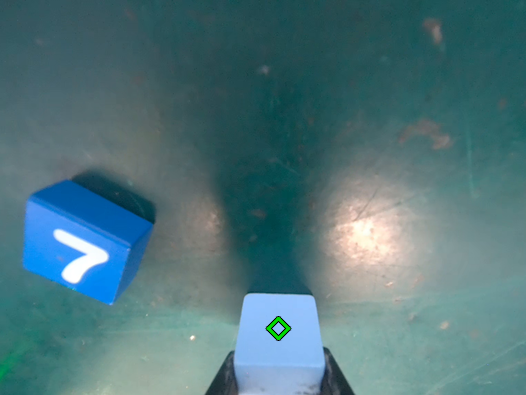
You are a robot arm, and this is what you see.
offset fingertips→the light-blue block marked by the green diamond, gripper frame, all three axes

right 0.1 centimeters / up 1.8 centimeters / back 0.1 centimeters

